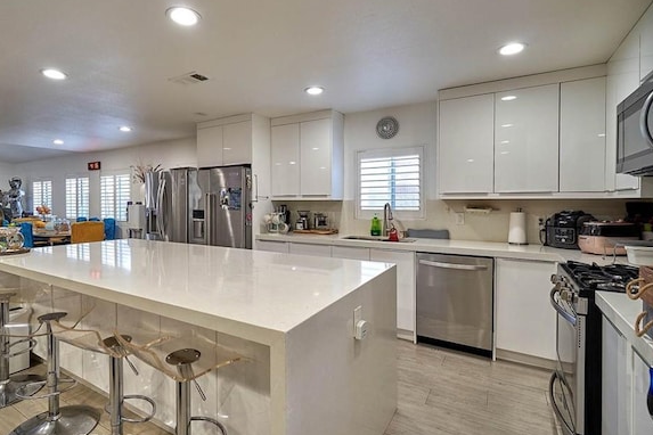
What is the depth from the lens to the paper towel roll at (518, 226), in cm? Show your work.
Opposite edges: (517, 211), (517, 244)
Physical size parallel to the image plane ~ 30.6 cm
Size in the image = 244 - 211 = 33 px
Focal length ~ 330 px
Depth = focal length * physical size / size in the image = 330 * 30.6 / 33 = 306.0 cm
